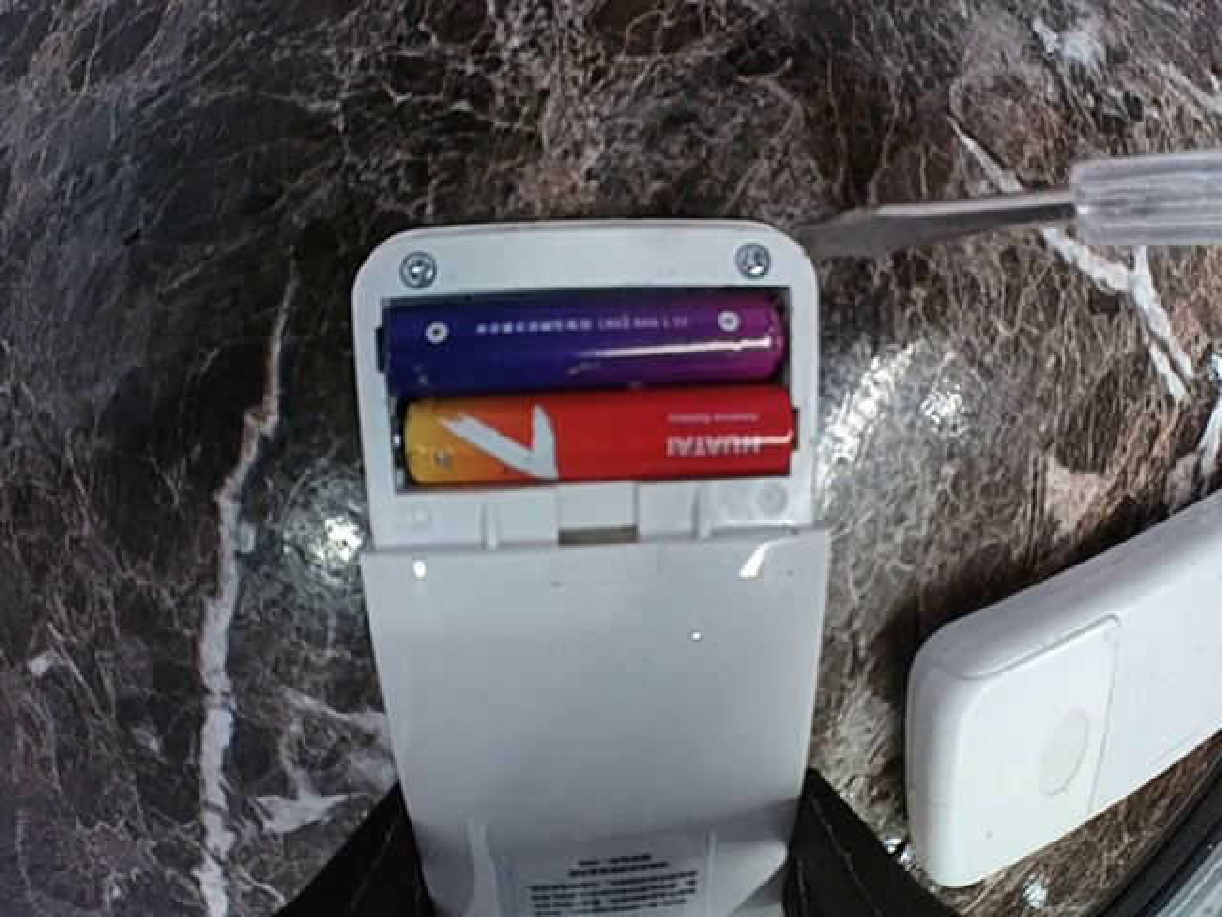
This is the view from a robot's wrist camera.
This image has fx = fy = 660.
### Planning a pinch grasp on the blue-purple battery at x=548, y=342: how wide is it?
around 0.4 inches

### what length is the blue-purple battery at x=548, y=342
around 1.7 inches

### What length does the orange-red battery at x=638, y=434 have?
around 1.7 inches

